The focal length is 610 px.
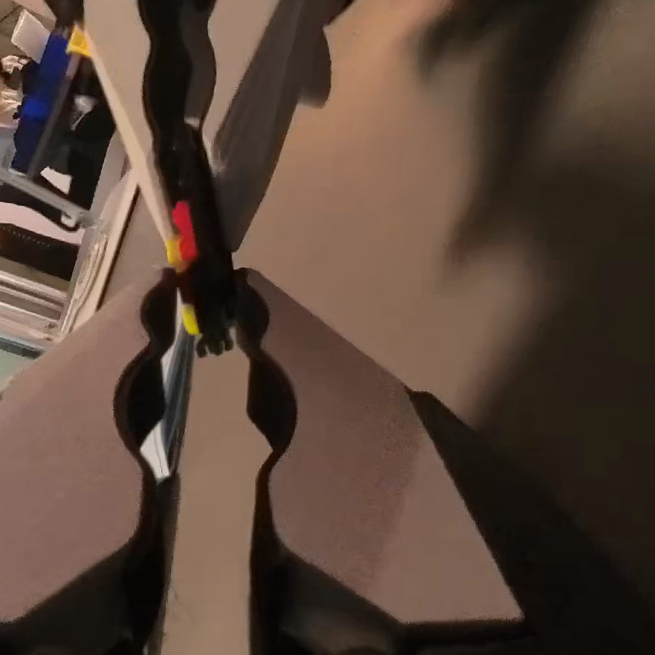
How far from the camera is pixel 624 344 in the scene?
0.407 ft

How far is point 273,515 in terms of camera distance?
0.247 ft

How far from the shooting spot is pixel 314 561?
70 millimetres

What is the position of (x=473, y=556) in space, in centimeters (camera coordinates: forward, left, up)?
(7.5, -1.6, -2.7)

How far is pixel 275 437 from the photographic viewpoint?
0.106 meters

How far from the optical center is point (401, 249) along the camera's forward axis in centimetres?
18.9

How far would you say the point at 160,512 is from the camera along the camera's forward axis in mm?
267

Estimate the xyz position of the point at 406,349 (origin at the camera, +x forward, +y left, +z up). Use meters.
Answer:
(0.172, -0.019, -0.006)

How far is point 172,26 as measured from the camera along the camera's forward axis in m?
0.155

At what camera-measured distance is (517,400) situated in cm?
13.8

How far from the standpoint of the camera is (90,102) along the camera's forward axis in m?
3.026
